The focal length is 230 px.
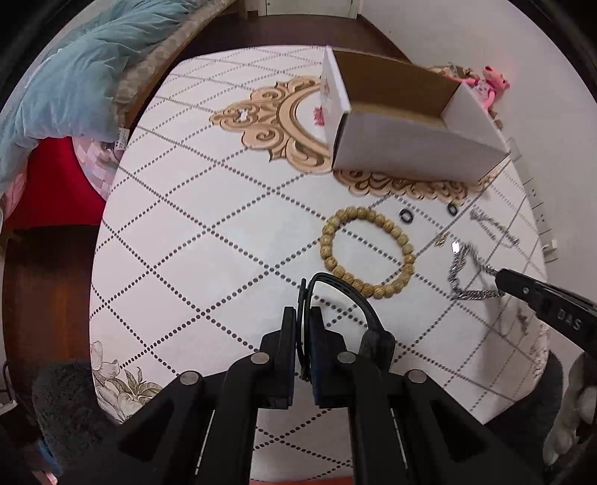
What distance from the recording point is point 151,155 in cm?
21.1

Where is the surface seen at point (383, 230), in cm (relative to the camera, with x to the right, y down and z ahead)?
(7.4, -2.1, 19.5)

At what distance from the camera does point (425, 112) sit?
9.48 inches

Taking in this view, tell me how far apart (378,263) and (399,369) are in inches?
3.71

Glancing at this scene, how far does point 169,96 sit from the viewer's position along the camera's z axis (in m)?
0.243

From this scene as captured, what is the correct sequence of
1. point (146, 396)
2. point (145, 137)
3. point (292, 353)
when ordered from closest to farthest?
point (292, 353)
point (146, 396)
point (145, 137)

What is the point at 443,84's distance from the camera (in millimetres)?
188

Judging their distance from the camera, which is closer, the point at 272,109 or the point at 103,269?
the point at 103,269

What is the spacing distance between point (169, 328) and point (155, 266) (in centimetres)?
5.8

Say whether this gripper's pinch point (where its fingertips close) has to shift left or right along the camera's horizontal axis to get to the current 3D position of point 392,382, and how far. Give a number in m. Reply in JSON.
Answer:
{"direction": "right", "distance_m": 0.032}

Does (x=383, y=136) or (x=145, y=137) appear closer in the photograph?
(x=383, y=136)

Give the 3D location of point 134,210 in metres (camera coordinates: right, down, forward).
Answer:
(-0.173, -0.044, 0.191)

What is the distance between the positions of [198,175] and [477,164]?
0.965 ft

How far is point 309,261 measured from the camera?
7.29 inches

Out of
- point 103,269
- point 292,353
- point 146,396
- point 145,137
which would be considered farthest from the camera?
point 145,137

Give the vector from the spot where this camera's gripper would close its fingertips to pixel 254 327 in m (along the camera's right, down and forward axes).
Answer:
(-0.035, 0.023, 0.039)

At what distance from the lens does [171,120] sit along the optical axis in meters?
0.227

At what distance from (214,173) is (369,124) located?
14.9 centimetres

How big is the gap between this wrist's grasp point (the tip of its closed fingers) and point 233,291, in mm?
70

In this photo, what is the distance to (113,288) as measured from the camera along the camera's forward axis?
168 mm

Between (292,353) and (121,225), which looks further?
(121,225)

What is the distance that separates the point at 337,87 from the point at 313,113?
8.3cm

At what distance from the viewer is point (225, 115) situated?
0.749 ft

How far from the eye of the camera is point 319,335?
93mm

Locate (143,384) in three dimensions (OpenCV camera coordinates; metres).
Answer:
(-0.143, 0.120, 0.147)

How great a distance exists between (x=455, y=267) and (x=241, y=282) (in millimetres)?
201

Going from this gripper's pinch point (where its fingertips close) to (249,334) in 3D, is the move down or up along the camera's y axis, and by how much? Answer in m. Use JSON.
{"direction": "down", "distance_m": 0.028}
